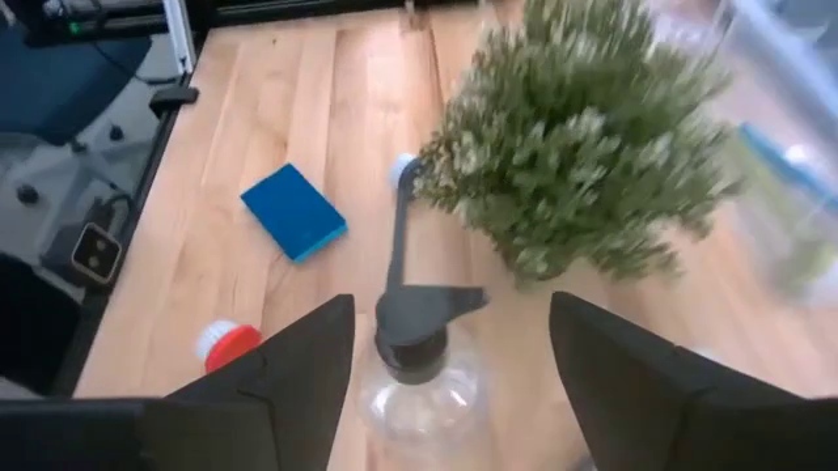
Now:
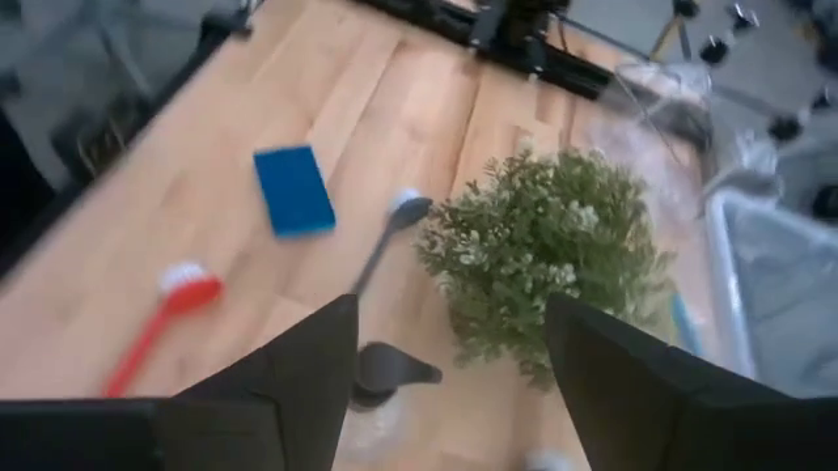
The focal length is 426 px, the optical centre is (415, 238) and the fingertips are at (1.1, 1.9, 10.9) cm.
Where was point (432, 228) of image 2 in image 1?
[430, 166]
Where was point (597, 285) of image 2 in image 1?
[634, 118]
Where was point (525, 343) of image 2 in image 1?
[586, 232]
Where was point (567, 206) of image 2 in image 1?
[555, 51]
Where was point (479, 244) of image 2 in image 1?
[478, 145]
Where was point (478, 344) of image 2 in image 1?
[531, 256]
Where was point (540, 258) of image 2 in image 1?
[552, 125]
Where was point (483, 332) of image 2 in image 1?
[534, 243]
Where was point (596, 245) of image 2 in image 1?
[611, 76]
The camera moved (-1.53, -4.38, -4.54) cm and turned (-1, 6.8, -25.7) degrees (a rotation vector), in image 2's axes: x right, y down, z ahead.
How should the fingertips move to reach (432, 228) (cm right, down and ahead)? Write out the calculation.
In image 1: (430, 166)
Lens distortion: small
With the camera's turn undone = (430, 166) rotated by (1, -6.8, 25.7) degrees = (413, 161)
Disparity in y = 161 - 228 = -67 px
Pixels from centre = 161 - 238 = -77 px
Depth = (focal length * move down - pixels from centre * move ahead) / disparity = (426 * (-4.38) - (-77) * (-4.54)) / (-67) = (-1865.88 - 349.58) / (-67) = -2215.46 / (-67) = 33.1 cm
Right of the camera = (x - centre x) * depth / focal length = (432 - 415) * 33.1 / 426 = 1.3 cm
Down from the camera = (y - centre y) * depth / focal length = (228 - 238) * 33.1 / 426 = -0.8 cm
From the fingertips = (right, down, depth) - fingertips = (1.3, -0.8, 33.1) - (1.1, 1.9, 10.9) = (0.2, -2.7, 22.2) cm
Between the fingers? no
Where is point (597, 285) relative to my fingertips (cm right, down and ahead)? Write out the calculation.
In image 1: (634, 118)
Lens distortion: small
With the camera's turn undone = (634, 118) rotated by (1, -6.8, 25.7) degrees = (605, 208)
Disparity in y = 208 - 285 = -77 px
Pixels from centre = 208 - 238 = -30 px
Depth = (focal length * move down - pixels from centre * move ahead) / disparity = (426 * (-4.38) - (-30) * (-4.54)) / (-77) = (-1865.88 - 136.2) / (-77) = -2002.08 / (-77) = 26.0 cm
Right of the camera = (x - centre x) * depth / focal length = (597 - 415) * 26.0 / 426 = 11.1 cm
Down from the camera = (y - centre y) * depth / focal length = (285 - 238) * 26.0 / 426 = 2.9 cm
From the fingertips = (right, down, depth) - fingertips = (11.1, 2.9, 26.0) - (1.1, 1.9, 10.9) = (10.0, 1.0, 15.1) cm
Between the fingers? no
